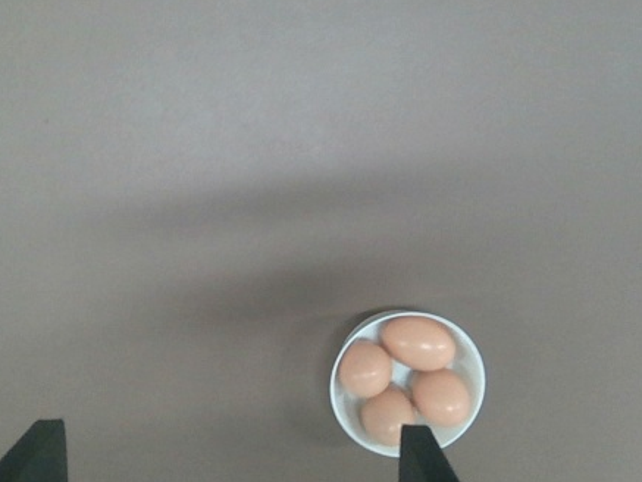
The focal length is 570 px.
So how far away from us is pixel column 181, row 216 in this picture? Roughly is fine. It's 458 millimetres away.
I'd like to know which is nearer the camera: pixel column 278, row 200 or pixel column 56, row 450. I'd say pixel column 56, row 450.
How much distance lies between pixel column 93, row 319 and pixel column 141, row 125, point to point? Roughly is fine. I'd say 167 millimetres.
What distance is there between pixel column 278, row 200 and pixel column 178, row 160? Roughly is fine. It's about 87 millimetres.
